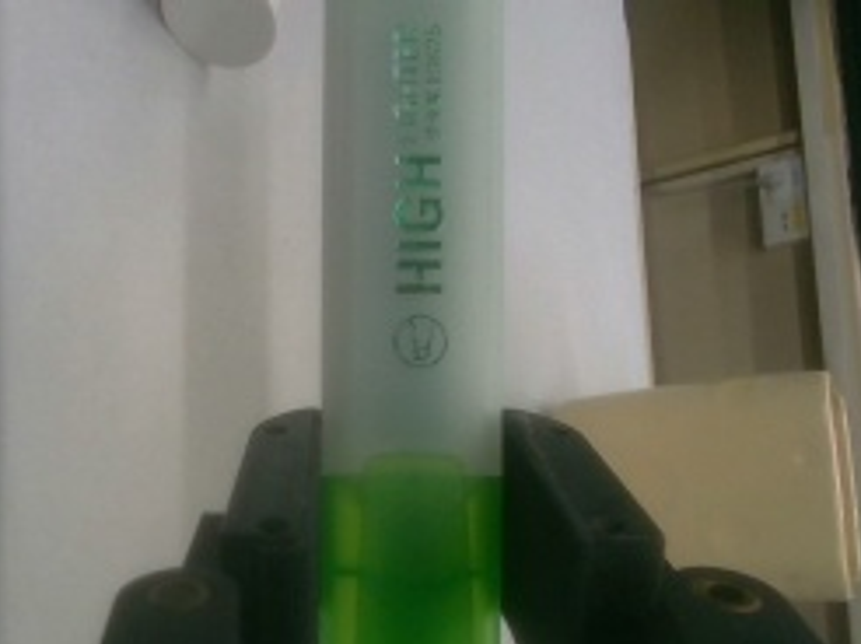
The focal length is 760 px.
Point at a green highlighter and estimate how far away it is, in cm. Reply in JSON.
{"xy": [411, 124], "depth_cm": 8.6}
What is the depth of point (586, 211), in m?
0.421
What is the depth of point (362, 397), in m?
0.085
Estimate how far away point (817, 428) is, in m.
0.263
